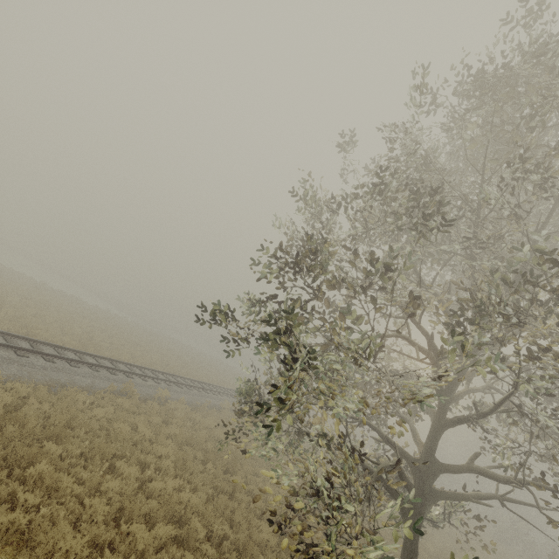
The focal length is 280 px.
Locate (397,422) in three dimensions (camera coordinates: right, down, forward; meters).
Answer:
(1.92, 2.31, 4.52)

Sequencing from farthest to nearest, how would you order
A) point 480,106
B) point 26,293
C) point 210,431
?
1. point 26,293
2. point 210,431
3. point 480,106

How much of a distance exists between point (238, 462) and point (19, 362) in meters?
9.94

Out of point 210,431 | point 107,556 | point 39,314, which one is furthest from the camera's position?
point 39,314

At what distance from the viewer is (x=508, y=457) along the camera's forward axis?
7.34 m

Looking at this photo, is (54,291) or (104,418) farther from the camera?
(54,291)

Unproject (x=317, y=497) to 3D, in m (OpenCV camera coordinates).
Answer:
(0.80, 4.60, 5.90)

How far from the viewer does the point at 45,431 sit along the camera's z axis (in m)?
8.41

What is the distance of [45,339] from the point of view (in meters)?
15.9

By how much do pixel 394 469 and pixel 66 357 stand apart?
1410 cm

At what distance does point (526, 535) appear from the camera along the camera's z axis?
992 inches

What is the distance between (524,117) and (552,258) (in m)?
3.69

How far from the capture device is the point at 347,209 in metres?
7.75

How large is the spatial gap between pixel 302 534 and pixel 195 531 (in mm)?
3487

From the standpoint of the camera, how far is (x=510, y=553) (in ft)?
74.8

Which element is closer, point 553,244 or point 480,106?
point 480,106

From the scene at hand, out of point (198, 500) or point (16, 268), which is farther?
point (16, 268)

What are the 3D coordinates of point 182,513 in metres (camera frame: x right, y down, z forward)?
(-2.71, 6.51, 7.79)

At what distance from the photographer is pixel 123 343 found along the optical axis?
2491cm

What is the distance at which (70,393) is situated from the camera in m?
10.8
